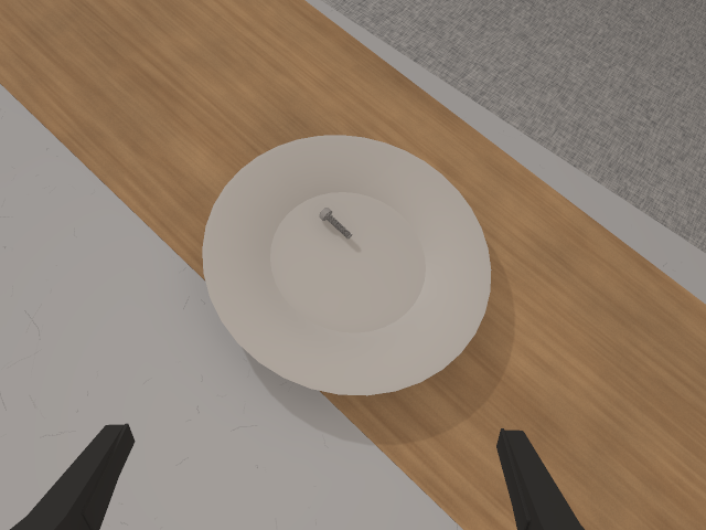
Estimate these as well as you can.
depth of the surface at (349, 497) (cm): 22.3
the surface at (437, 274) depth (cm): 27.4
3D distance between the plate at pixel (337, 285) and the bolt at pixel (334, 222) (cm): 3.7
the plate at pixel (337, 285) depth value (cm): 26.5
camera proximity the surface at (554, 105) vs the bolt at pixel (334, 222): bolt at pixel (334, 222)
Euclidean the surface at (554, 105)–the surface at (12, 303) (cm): 174.2
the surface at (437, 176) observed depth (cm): 29.5
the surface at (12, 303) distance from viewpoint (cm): 23.8
